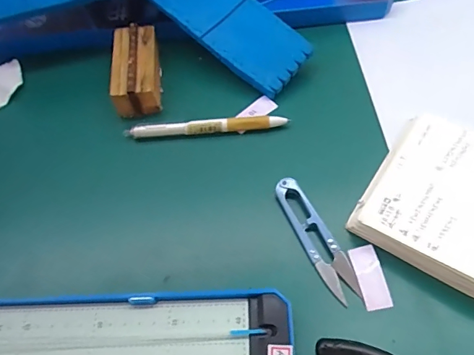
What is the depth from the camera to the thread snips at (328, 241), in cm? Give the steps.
Opposite edges: (285, 177), (360, 298)
Physical size parallel to the image plane ~ 10.5 cm
Apparent size = sqrt((360 - 285)**2 + (298 - 177)**2) = 142 px
Focal length ~ 420 px
Depth = focal length * physical size / apparent size = 420 * 10.5 / 142 = 31.1 cm
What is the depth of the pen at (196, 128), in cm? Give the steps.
Opposite edges: (124, 132), (289, 120)
Physical size parallel to the image plane ~ 14.5 cm
Apparent size = sqrt((289 - 124)**2 + (132 - 120)**2) = 165 px
Depth = focal length * physical size / apparent size = 420 * 14.5 / 165 = 36.9 cm
